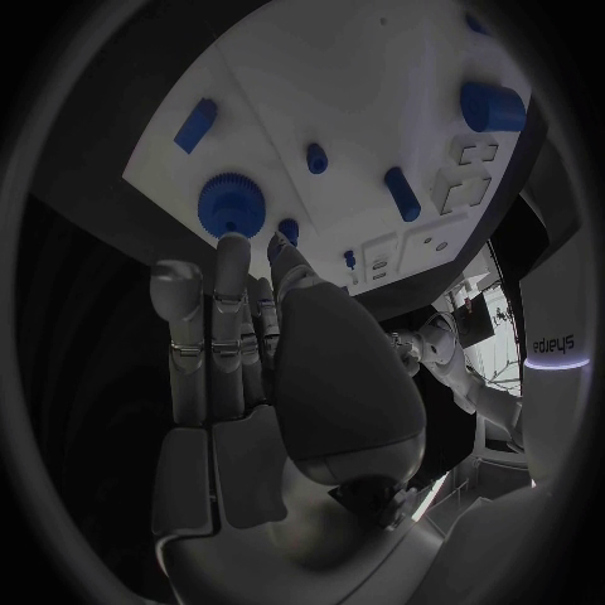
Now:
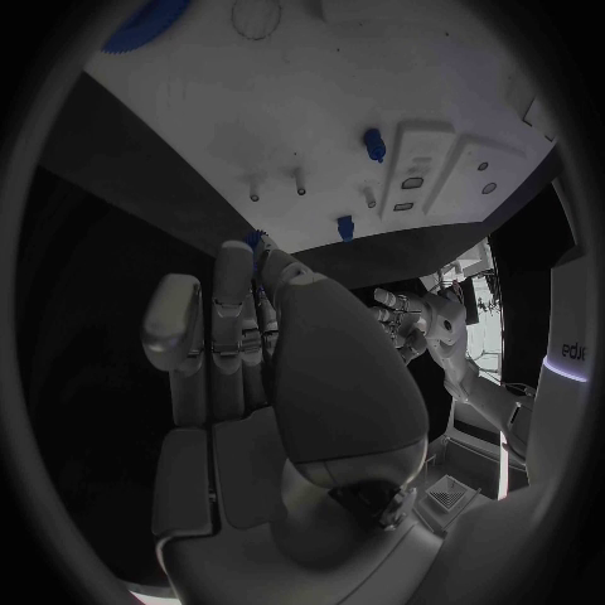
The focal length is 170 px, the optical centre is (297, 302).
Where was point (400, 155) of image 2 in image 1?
[366, 257]
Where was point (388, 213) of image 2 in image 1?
[370, 281]
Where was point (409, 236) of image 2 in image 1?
[394, 285]
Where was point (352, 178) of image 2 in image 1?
[342, 270]
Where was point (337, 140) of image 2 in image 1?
[329, 259]
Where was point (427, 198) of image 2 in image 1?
[395, 267]
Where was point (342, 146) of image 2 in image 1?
[333, 260]
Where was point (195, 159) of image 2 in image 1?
[256, 275]
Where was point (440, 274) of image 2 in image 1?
[451, 295]
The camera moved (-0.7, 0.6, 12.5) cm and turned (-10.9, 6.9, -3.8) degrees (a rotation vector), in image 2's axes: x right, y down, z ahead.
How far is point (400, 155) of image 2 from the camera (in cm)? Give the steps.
In image 1: (366, 257)
Lens distortion: too large to triangulate
Depth by eye ~ 10.4 cm
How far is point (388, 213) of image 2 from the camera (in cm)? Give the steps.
In image 1: (370, 281)
Lens distortion: too large to triangulate
Depth by eye ~ 18.0 cm
